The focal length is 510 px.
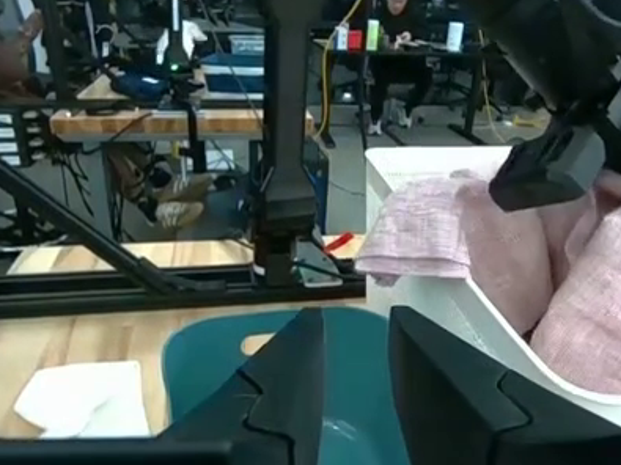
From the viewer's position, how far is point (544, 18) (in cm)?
23.4

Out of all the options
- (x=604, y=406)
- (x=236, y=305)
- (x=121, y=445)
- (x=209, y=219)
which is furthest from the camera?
(x=209, y=219)

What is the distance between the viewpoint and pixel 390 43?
407.6 centimetres

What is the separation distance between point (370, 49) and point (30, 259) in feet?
12.12

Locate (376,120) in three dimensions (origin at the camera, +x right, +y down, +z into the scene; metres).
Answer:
(0.552, -0.937, 4.315)

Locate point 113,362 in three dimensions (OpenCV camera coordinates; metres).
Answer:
(-0.207, 0.137, 0.539)

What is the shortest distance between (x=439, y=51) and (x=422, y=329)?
4417 mm

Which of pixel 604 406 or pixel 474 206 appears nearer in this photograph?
pixel 604 406

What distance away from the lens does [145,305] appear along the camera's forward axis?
62.7 centimetres

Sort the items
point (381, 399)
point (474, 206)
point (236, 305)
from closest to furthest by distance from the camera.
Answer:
point (474, 206) → point (381, 399) → point (236, 305)

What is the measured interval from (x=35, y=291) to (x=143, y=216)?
1690 millimetres

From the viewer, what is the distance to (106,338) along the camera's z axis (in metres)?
0.57

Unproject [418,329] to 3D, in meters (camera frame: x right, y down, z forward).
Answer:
(0.020, 0.018, 0.093)

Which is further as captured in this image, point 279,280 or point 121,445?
point 279,280

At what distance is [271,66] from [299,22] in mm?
50

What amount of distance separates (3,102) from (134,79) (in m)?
0.40

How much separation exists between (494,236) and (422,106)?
4321 mm

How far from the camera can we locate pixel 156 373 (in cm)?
52.6

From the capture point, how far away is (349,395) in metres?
0.45

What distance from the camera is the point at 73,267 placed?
2.268ft

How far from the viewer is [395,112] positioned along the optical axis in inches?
171.32

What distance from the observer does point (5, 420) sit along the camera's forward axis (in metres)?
0.46

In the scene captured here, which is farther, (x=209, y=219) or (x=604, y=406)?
(x=209, y=219)
